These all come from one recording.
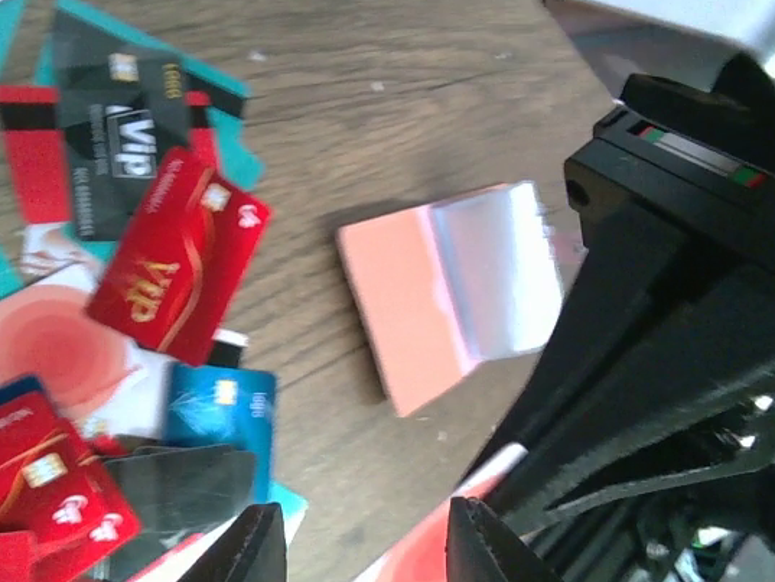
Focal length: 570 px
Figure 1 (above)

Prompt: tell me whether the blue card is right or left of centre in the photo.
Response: left

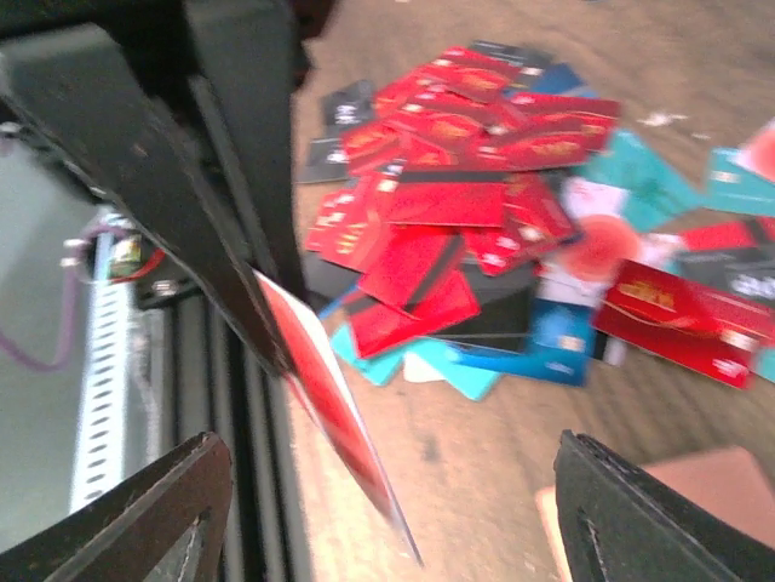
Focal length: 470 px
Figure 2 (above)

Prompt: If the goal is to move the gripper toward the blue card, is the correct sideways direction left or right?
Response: right

